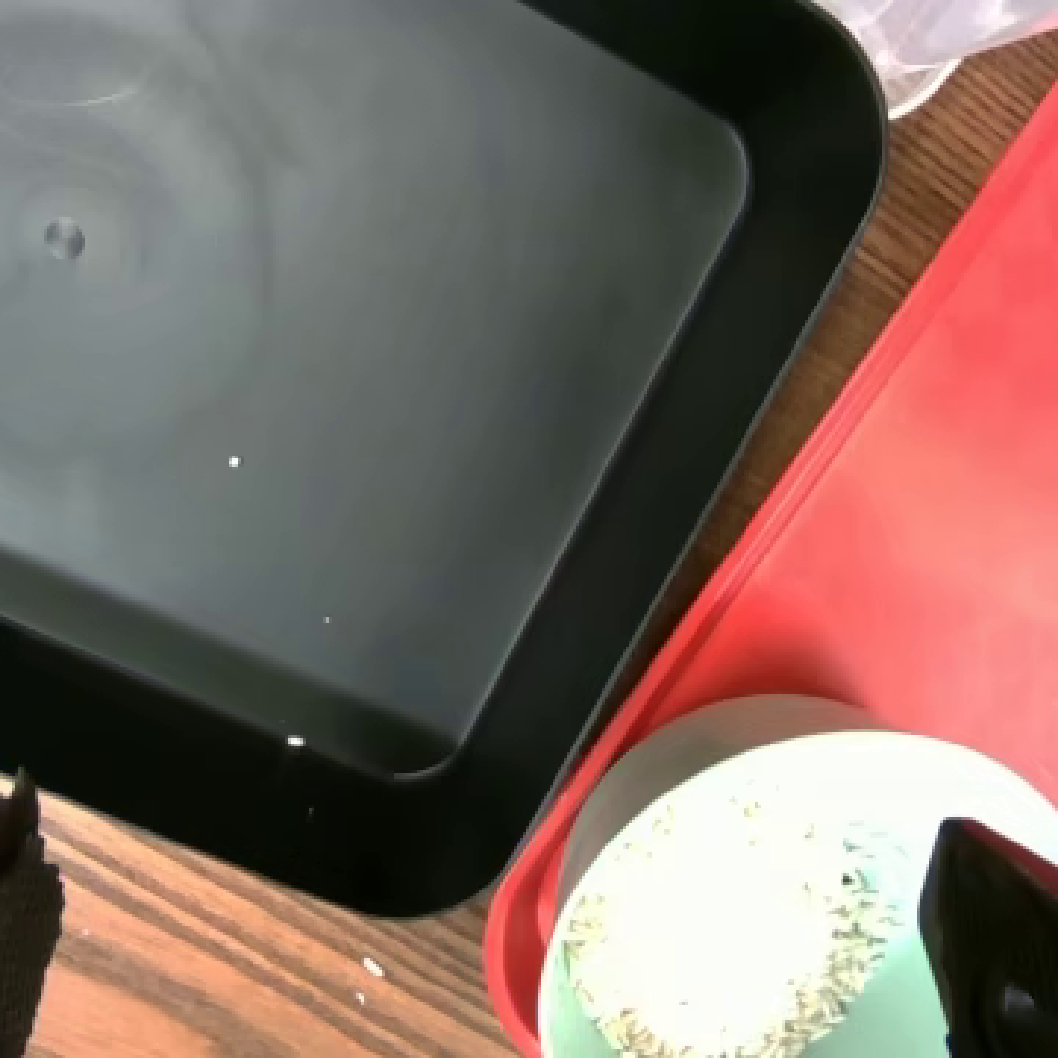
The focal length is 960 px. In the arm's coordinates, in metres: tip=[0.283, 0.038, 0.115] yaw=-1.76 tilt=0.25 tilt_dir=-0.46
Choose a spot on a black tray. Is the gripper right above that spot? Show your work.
Black tray: pixel (171, 351)
Going straight down, the gripper lands at: (449, 564)
Error right in the picture ≈ -0.059 m
Error up in the picture ≈ 0.048 m
Picture right, in the arm's axes = (cos(yaw), sin(yaw)) = (cos(-1.76), sin(-1.76)) = (-0.188, -0.982)
Picture up, in the arm's axes = (-sin(yaw), cos(yaw)) = (0.982, -0.188)
Move = error right * picture right + error up * picture up = -0.059 * (-0.188, -0.982) + 0.048 * (0.982, -0.188) = (0.058, 0.049) m
New position = tip + move = (0.283, 0.038) + (0.058, 0.049) = (0.341, 0.087) m
Length of the move = sqrt(0.058^2 + 0.049^2) = 0.076 m
Lined up (within 0.02 m)? 0.076 >= 0.02, so no
